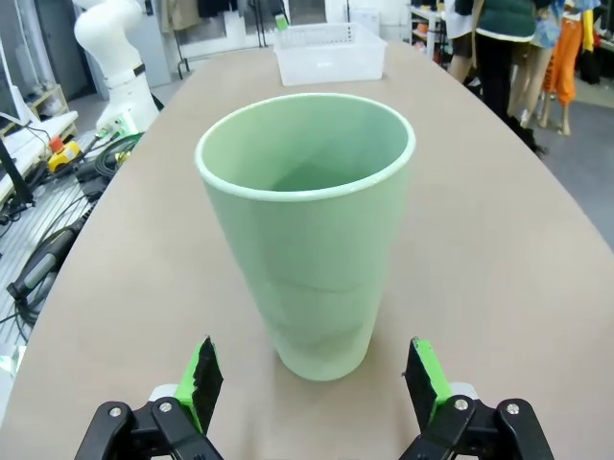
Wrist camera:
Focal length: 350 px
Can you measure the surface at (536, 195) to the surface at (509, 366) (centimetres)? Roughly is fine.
About 23 centimetres apart.
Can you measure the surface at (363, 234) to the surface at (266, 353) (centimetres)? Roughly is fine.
About 15 centimetres apart.
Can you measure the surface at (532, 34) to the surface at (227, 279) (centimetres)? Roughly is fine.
About 200 centimetres apart.
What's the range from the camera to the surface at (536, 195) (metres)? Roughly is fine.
0.34 metres.
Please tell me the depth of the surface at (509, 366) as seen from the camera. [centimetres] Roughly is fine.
Roughly 21 centimetres from the viewpoint.
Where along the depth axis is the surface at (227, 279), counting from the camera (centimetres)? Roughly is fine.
It's 29 centimetres away.
